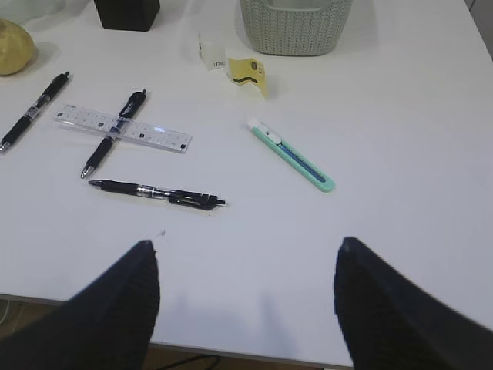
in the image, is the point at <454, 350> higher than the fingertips no
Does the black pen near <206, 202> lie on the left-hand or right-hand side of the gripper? left
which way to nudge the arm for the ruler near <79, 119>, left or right left
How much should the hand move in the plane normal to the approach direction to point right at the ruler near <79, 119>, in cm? left by 19.2, down by 6.0
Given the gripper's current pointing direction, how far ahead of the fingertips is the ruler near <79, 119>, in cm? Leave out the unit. 34.9
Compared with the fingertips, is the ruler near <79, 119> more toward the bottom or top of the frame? top
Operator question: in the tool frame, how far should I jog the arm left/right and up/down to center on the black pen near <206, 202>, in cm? left by 3.5, down by 11.3
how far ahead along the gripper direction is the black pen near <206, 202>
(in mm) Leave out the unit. 233
